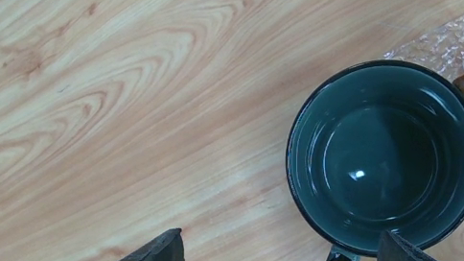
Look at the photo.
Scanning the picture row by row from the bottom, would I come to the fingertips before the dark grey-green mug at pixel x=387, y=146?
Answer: yes
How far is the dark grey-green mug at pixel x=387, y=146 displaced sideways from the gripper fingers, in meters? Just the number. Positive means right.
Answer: +0.069
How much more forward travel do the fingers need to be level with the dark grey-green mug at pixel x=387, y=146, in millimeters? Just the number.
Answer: 112
